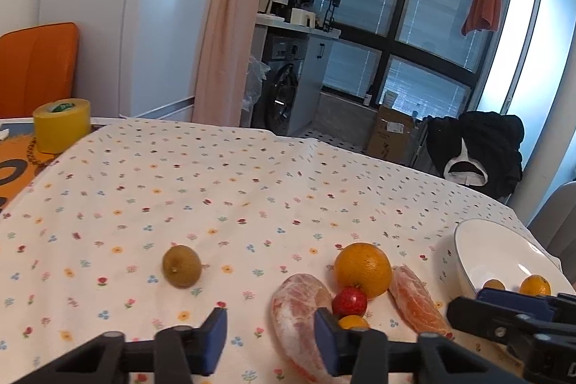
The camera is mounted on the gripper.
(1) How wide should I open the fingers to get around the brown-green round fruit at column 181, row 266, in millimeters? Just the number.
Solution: 27
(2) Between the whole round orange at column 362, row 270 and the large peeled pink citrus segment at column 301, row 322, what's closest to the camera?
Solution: large peeled pink citrus segment
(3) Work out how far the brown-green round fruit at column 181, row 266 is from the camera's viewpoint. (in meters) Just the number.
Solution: 0.200
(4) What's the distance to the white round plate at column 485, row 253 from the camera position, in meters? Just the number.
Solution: 0.294
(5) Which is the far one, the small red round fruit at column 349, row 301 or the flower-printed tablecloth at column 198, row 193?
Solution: flower-printed tablecloth
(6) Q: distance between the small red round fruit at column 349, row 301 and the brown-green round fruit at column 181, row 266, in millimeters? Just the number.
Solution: 112
